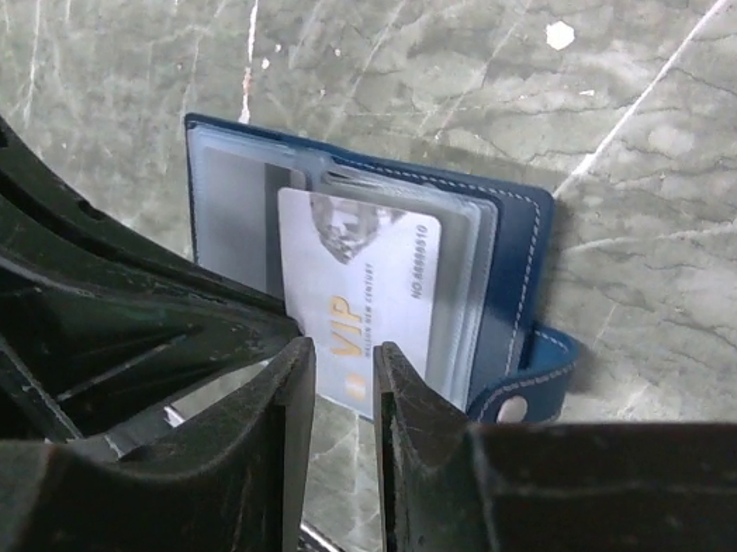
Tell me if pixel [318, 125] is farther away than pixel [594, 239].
yes
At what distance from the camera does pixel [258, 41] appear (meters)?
0.210
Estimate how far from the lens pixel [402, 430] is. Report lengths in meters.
0.083
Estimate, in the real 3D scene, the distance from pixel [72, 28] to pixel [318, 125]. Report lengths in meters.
0.176
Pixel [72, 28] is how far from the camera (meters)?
0.286
